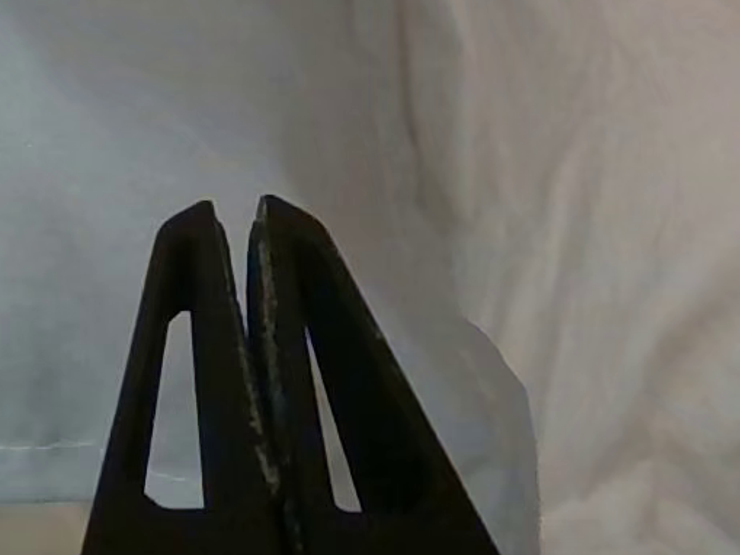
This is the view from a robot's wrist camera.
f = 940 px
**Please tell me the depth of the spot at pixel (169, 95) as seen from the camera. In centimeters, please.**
Somewhere near 19 cm.

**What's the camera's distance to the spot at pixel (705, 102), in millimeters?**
That's 302 mm.

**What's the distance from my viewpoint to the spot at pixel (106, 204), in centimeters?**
Approximately 18 cm.

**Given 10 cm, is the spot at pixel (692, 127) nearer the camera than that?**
No

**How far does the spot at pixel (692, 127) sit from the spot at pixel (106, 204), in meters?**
Best guess: 0.19 m.

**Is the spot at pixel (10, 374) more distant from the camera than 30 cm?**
No

